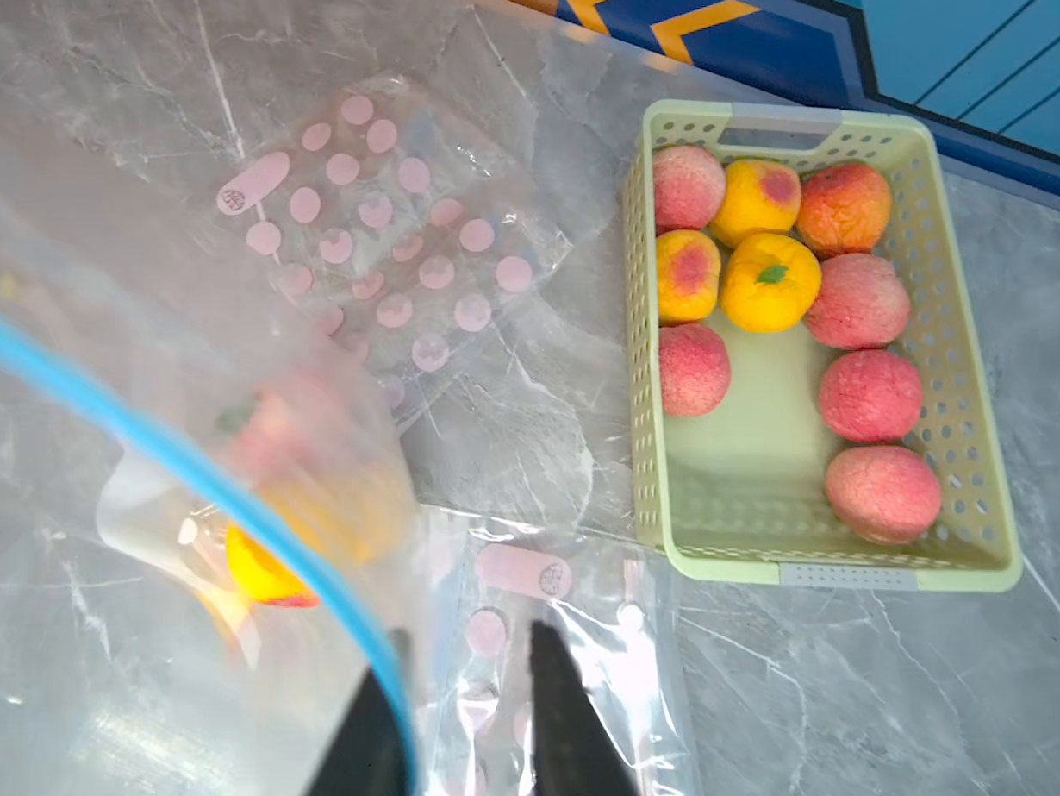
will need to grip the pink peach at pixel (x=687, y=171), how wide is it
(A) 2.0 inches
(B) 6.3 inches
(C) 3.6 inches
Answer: A
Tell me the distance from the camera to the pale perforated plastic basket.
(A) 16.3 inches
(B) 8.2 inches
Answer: A
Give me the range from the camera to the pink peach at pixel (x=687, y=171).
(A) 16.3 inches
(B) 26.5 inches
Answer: A
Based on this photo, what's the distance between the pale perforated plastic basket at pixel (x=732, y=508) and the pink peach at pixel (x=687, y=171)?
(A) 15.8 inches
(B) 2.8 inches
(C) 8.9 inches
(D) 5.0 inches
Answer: C
